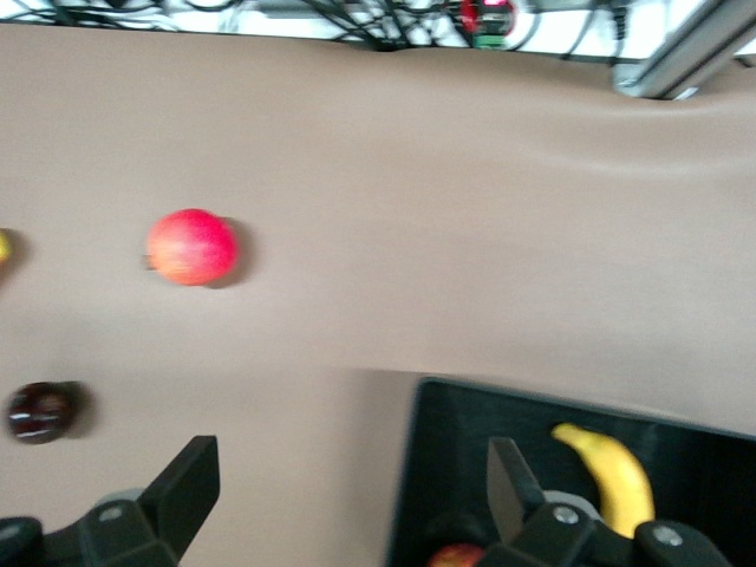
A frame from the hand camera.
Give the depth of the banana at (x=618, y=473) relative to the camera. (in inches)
16.6 in
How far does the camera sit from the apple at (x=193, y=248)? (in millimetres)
420 mm
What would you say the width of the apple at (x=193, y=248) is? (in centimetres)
7.9 cm
